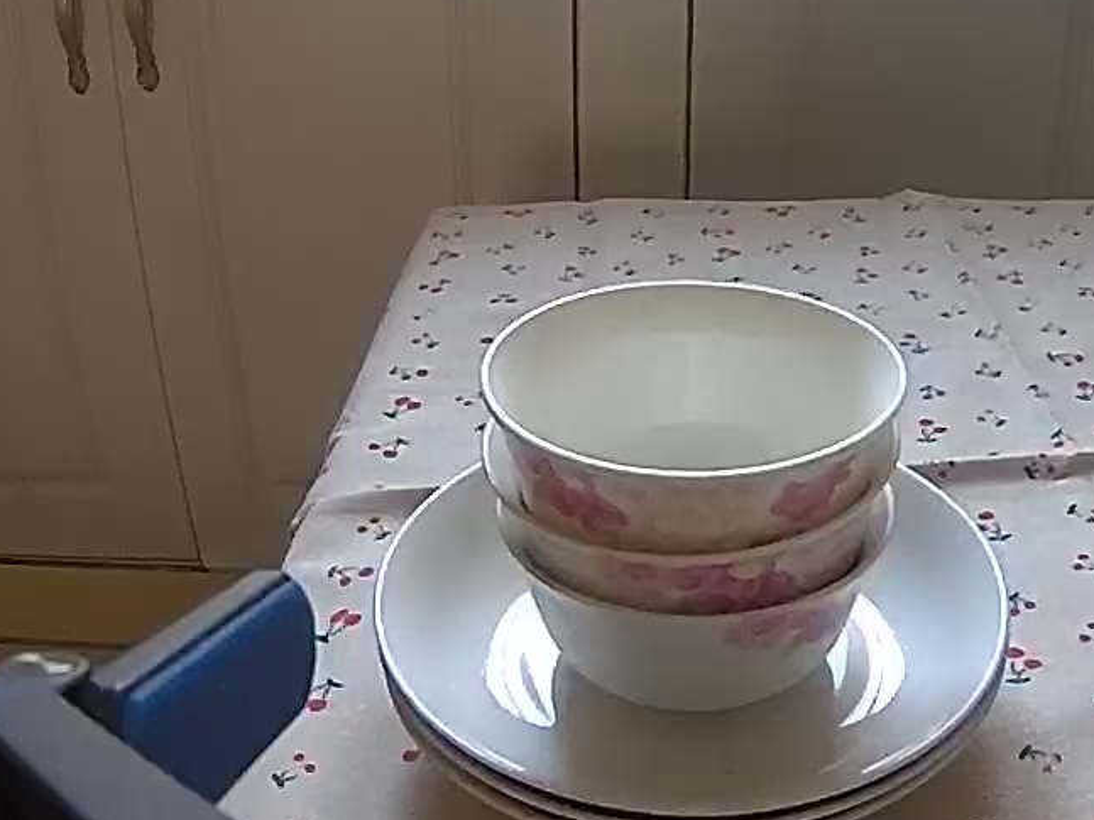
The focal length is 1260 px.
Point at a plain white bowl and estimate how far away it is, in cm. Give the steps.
Location: (650, 658)
Endpoints: (552, 638), (858, 601)
Apparent span = sqrt((858 - 552)^2 + (638 - 601)^2) = 308 px
True span ≈ 8.0 cm
Depth = focal length * true span / apparent span = 1260 * 8.0 / 308 = 32.7 cm
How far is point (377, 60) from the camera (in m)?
0.932
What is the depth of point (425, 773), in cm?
33.8
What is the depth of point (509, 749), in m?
0.311
